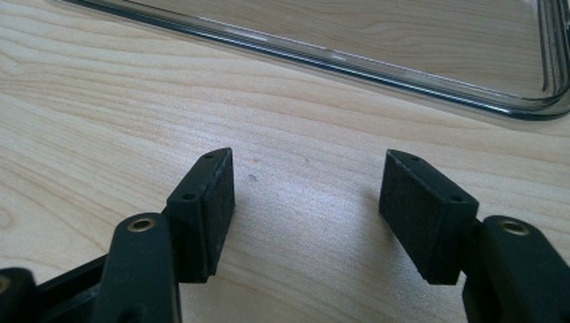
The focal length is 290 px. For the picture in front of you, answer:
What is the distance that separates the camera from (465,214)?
64mm

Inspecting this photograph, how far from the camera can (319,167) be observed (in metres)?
0.11

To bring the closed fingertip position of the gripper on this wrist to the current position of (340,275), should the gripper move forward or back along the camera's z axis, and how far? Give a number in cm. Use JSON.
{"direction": "back", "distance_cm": 1.8}

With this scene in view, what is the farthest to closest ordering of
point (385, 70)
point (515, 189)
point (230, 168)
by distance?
point (385, 70)
point (515, 189)
point (230, 168)

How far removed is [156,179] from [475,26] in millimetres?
176

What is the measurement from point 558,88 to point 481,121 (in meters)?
0.04

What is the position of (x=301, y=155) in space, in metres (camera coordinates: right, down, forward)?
(0.007, -0.002, 0.116)

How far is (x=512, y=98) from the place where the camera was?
0.13m

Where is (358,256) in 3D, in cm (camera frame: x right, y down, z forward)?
(2.5, 3.2, 9.7)

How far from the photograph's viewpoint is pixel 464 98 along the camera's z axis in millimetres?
130

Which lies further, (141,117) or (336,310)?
(141,117)

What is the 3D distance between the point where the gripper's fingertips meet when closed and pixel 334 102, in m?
0.04

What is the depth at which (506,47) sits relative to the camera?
0.15 metres

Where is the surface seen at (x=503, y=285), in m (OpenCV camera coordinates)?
(0.038, 0.022, 0.051)

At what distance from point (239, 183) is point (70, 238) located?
0.06 metres

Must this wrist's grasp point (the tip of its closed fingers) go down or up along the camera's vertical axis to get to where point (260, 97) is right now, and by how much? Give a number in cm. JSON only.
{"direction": "up", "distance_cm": 3.5}

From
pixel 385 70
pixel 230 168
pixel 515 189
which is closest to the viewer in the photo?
pixel 230 168

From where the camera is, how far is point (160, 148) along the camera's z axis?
11.8cm

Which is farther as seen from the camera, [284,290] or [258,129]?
[258,129]

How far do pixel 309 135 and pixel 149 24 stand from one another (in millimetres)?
110

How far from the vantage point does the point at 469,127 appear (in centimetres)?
12.3

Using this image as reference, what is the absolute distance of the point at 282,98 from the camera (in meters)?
0.13

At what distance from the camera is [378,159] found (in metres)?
0.12

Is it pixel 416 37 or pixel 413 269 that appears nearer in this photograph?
pixel 413 269

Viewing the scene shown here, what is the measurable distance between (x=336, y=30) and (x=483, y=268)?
0.13 metres

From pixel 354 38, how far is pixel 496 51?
0.07m

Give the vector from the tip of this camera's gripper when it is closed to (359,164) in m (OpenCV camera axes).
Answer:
(0.020, -0.005, 0.002)
